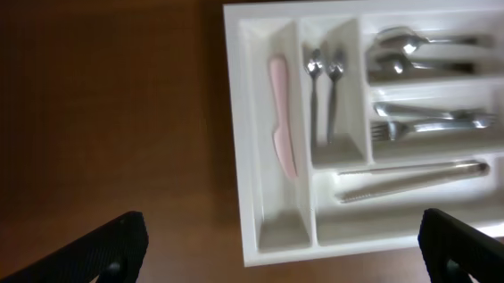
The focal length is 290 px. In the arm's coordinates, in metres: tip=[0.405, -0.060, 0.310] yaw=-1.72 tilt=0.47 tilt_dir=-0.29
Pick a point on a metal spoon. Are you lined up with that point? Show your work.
Metal spoon: pixel (315, 63)
Spot straight below the gripper: (267, 149)
Gap right in the picture ~ 0.066 m
Gap up in the picture ~ 0.123 m
Picture right, in the arm's axes = (cos(yaw), sin(yaw)) = (cos(-1.72), sin(-1.72)) = (-0.149, -0.989)
Picture up, in the arm's axes = (-sin(yaw), cos(yaw)) = (0.989, -0.149)
Move = gap right * picture right + gap up * picture up = 0.066 * (-0.149, -0.989) + 0.123 * (0.989, -0.149) = (0.112, -0.084) m
New position = tip + move = (0.405, -0.060) + (0.112, -0.084) = (0.517, -0.144) m
Length of the move = sqrt(0.112**2 + (-0.084)**2) = 0.140 m
Lined up (within 0.02 m)? 0.140 >= 0.02, so no
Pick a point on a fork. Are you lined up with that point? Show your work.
Fork: pixel (390, 130)
Spot straight below the gripper: (267, 149)
Gap right in the picture ~ 0.180 m
Gap up in the picture ~ 0.029 m
Picture right, in the arm's axes = (cos(yaw), sin(yaw)) = (cos(-1.72), sin(-1.72)) = (-0.149, -0.989)
Picture up, in the arm's axes = (-sin(yaw), cos(yaw)) = (0.989, -0.149)
Move = gap right * picture right + gap up * picture up = 0.180 * (-0.149, -0.989) + 0.029 * (0.989, -0.149) = (0.002, -0.182) m
New position = tip + move = (0.405, -0.060) + (0.002, -0.182) = (0.407, -0.242) m
Length of the move = sqrt(0.002**2 + (-0.182)**2) = 0.182 m
Lined up (within 0.02 m)? 0.182 >= 0.02, so no
